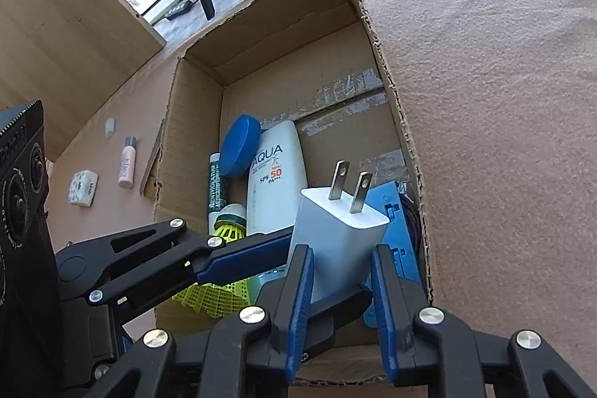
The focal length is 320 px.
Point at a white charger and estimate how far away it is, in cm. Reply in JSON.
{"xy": [334, 224], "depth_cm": 11.8}
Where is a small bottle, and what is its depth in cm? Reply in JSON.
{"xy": [127, 156], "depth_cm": 34.0}
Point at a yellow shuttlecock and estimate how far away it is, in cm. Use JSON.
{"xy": [213, 300], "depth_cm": 17.0}
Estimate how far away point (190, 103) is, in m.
0.25
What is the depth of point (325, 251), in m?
0.12
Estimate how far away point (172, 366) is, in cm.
6.1
